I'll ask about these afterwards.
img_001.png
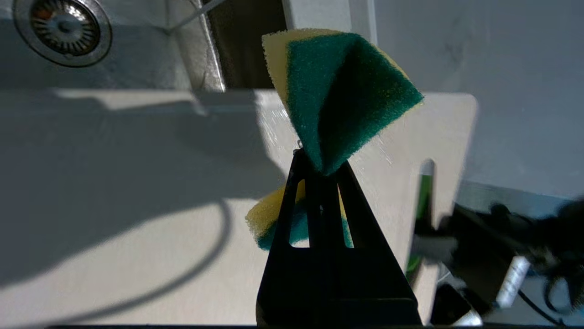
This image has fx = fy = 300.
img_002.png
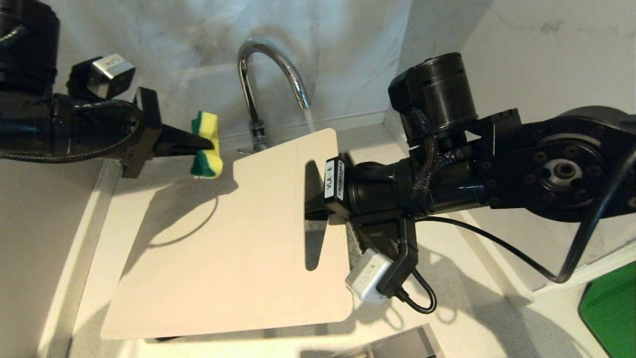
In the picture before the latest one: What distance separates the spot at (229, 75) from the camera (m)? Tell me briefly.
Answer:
Roughly 0.657 m.
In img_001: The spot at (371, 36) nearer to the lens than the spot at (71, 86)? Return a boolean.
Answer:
false
